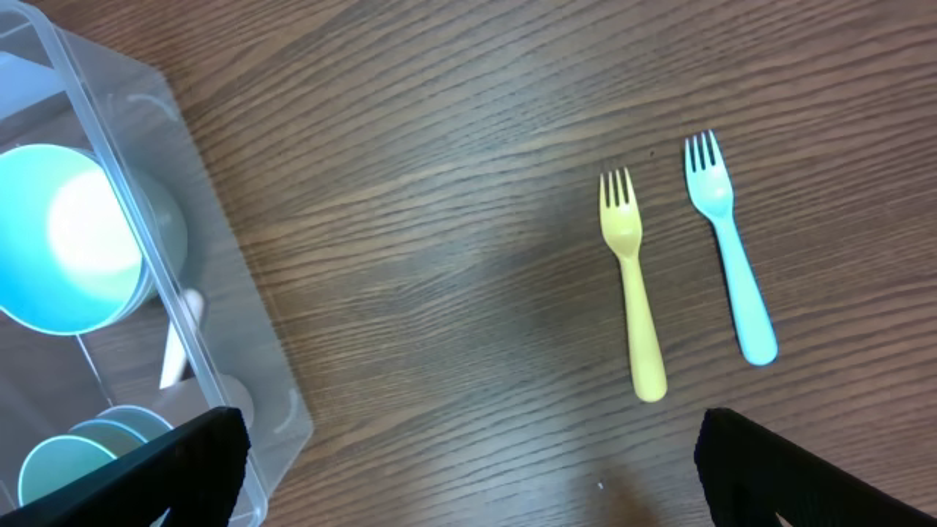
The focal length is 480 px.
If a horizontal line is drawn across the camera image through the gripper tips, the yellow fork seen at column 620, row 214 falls above it.
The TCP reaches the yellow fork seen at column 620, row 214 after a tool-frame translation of 10.0 centimetres right, 2.9 centimetres down and 22.3 centimetres forward.
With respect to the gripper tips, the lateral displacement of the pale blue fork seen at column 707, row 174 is 15.2 centimetres right.
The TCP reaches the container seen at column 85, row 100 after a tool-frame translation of 19.8 centimetres left, 4.6 centimetres up and 18.3 centimetres forward.
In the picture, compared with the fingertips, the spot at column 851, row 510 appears lower.
